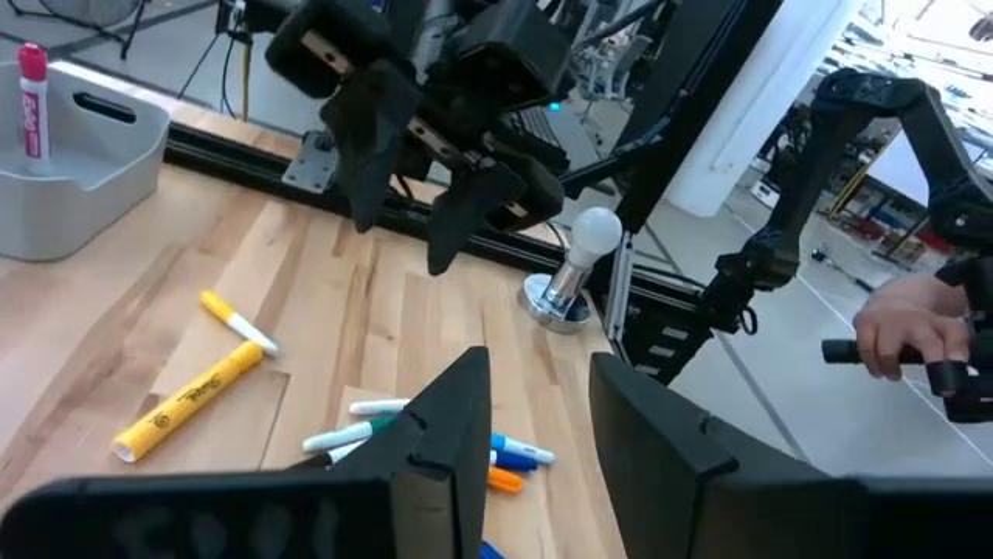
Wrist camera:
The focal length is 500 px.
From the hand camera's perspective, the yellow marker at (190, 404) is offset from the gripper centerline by 0.139 metres down.
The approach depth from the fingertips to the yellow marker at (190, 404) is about 0.196 metres.
